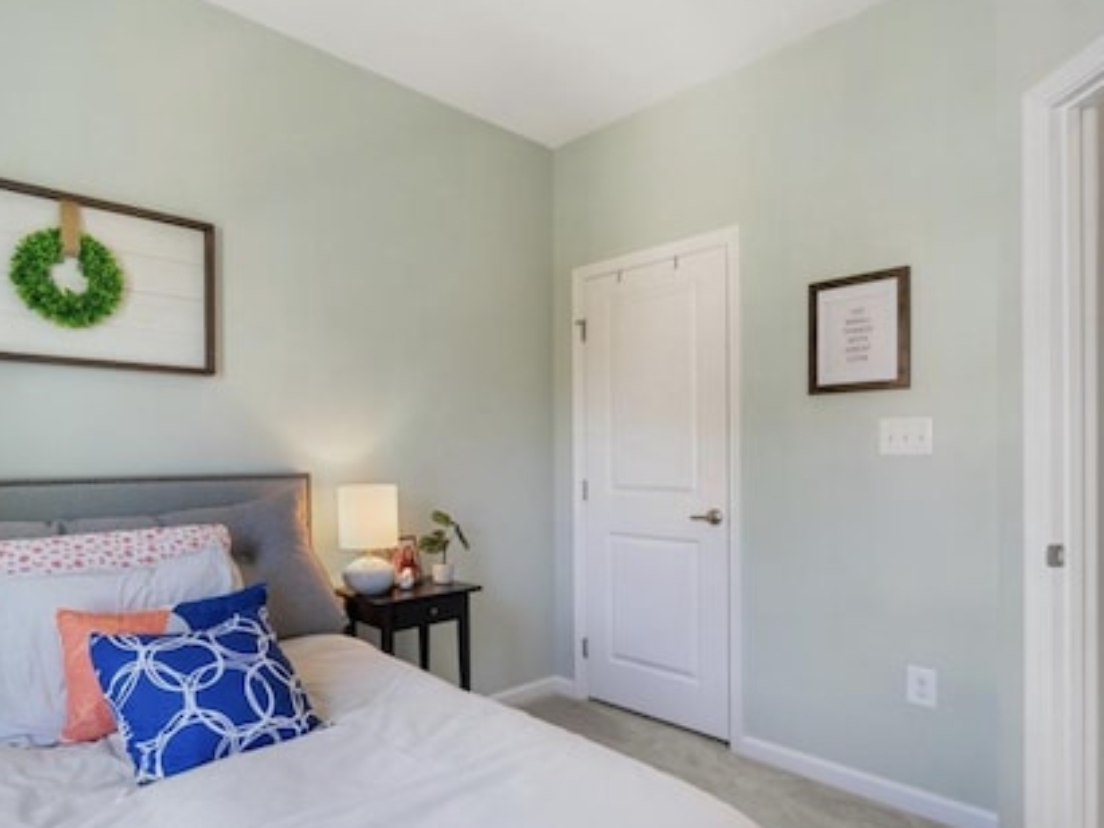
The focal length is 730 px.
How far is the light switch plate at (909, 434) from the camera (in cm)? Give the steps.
Edges: (878, 436), (933, 436)
Real size ≈ 18.5 cm
Size in the image = 933 - 878 = 55 px
Depth = focal length * real size / size in the image = 730 * 18.5 / 55 = 245.5 cm
